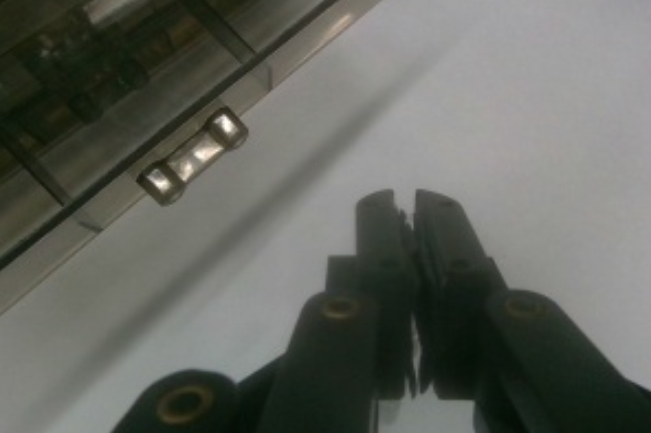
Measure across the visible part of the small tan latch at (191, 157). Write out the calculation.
Physical span ≈ 3.3 cm
Opposite edges: (150, 193), (237, 118)
Span in the image = √((237 - 150)² + (193 - 118)²) = 115 px
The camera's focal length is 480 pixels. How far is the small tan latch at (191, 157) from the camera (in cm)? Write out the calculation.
Distance = focal length · physical span / span in the image = 480 · 3.3 / 115 = 13.8 cm
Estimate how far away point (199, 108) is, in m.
0.139
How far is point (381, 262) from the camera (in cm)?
8.3
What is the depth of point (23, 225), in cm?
20.8
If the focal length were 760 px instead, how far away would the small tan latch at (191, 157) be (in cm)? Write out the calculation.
Distance = focal length · physical span / span in the image = 760 · 3.3 / 115 = 21.8 cm
